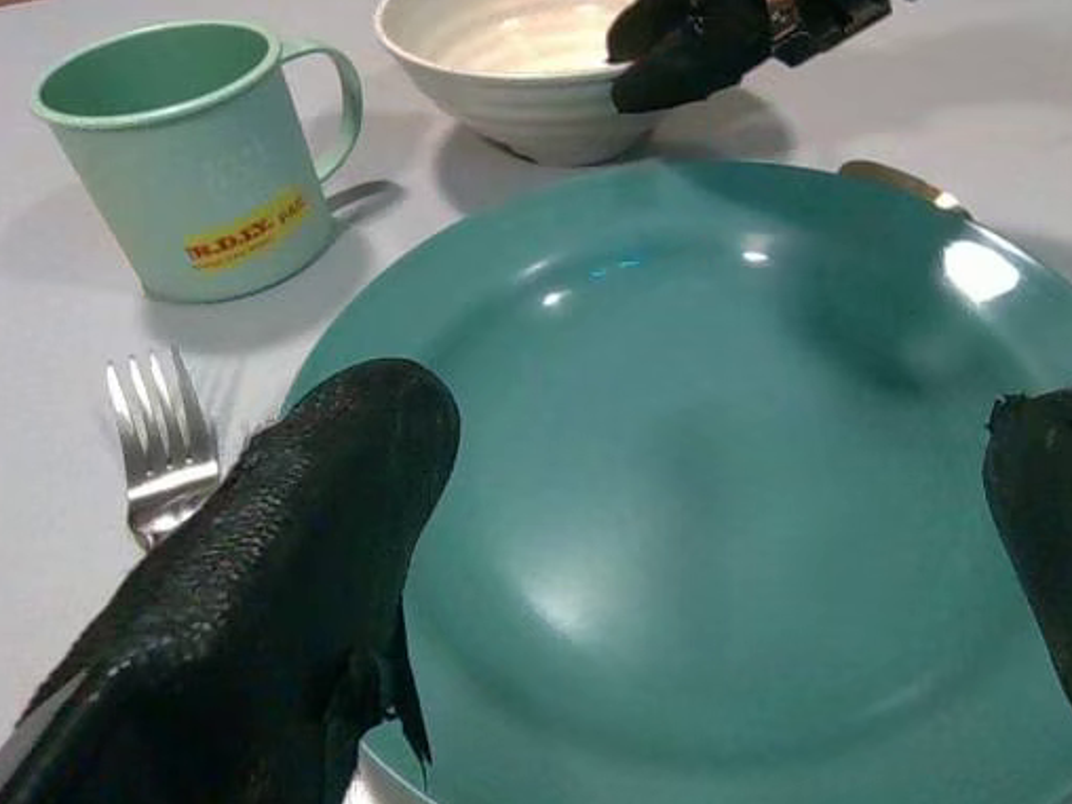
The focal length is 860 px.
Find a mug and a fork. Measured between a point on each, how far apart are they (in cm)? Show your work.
Mug: pixel (171, 115), depth ≈ 26.5 cm
Fork: pixel (167, 442), depth ≈ 25.6 cm
Difference across the image ≈ 10.1 cm
Depth difference = 26.5 − 25.6 = 0.9 cm
Total distance = √(difference across the image² + depth difference²) = √(10.1² + 0.9²) = 10.1 cm
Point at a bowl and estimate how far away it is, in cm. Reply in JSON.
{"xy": [496, 30], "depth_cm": 40.8}
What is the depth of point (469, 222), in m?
0.290
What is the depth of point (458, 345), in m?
0.269
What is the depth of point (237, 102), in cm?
28.0
